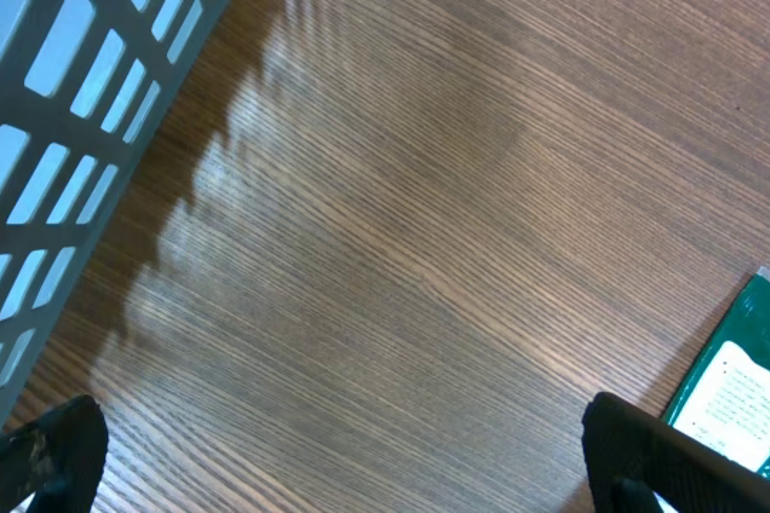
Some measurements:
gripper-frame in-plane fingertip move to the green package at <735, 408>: right: 21 cm / down: 11 cm
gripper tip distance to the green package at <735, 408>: 27 cm
